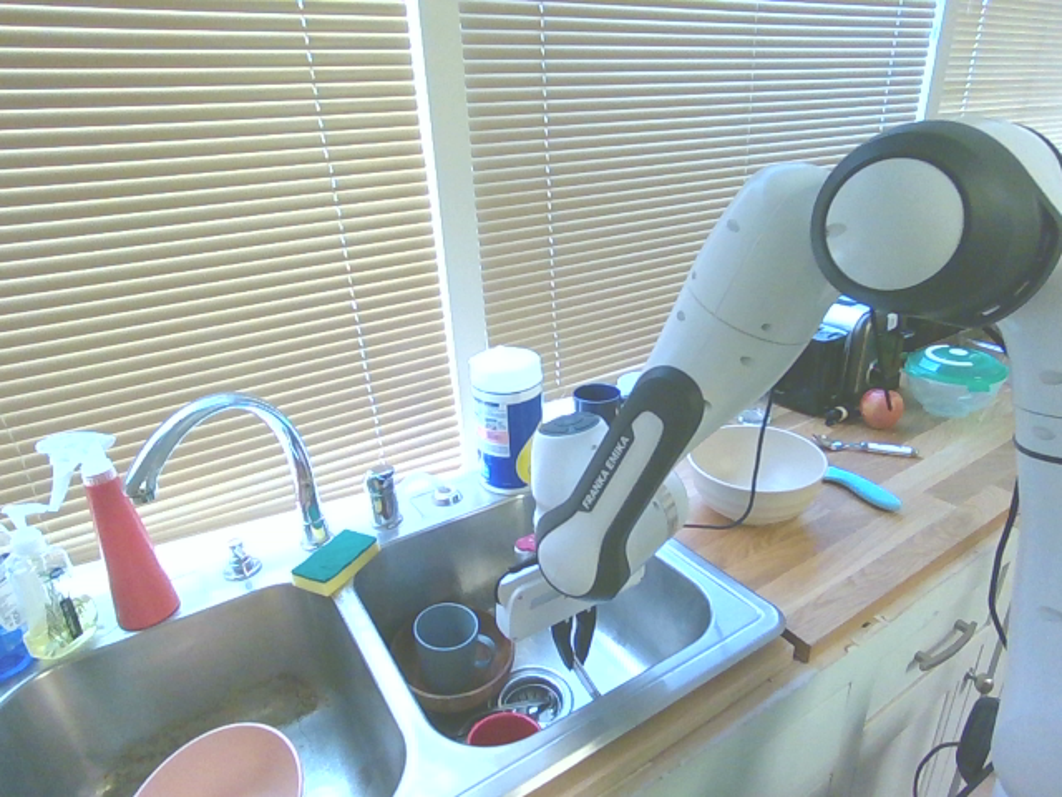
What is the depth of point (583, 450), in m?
0.683
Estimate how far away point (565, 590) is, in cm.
60.6
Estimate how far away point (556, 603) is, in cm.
76.9
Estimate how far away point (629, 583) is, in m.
0.827
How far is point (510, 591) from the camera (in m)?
0.734
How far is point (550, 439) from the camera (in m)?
0.689
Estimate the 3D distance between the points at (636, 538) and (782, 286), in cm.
26.7
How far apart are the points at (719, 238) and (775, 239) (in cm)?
4.7
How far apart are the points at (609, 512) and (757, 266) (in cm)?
23.4
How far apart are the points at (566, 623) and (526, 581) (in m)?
0.102
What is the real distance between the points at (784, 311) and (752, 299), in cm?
2.4
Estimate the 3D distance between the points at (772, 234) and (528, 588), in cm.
46.6
